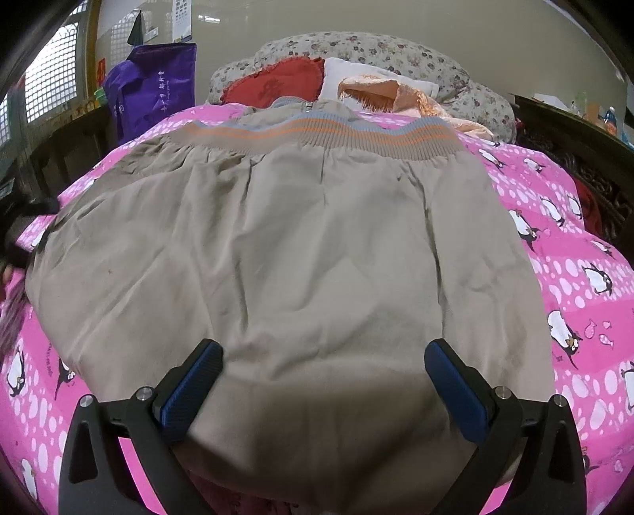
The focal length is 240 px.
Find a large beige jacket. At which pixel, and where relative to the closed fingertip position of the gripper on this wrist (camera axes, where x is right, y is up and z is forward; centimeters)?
[309, 246], offset (-0.8, 5.0, 0.2)

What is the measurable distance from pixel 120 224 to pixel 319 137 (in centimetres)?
18.3

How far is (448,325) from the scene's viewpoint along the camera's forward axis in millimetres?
111

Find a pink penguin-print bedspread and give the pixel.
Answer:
(575, 285)

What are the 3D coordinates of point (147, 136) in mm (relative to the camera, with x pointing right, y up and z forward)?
(-322, 250, 313)

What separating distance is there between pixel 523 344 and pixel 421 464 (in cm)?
8.2

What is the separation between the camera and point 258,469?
0.069 m

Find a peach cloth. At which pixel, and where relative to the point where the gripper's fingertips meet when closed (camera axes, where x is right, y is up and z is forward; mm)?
(380, 95), offset (169, 538, 421)

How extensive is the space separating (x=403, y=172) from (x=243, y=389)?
0.178m

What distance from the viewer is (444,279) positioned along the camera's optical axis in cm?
12.3

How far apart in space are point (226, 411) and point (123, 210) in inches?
7.10

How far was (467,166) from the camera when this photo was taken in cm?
16.6

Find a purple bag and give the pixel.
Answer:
(155,87)

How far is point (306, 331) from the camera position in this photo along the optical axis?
105mm

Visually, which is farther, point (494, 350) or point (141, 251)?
point (141, 251)

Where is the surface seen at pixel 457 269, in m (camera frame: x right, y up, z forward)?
(0.077, 0.001, 0.124)

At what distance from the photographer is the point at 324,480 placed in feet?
0.228

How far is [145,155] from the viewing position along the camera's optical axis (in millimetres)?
197

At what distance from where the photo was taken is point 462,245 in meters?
0.131

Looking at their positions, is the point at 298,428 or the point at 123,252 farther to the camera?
the point at 123,252
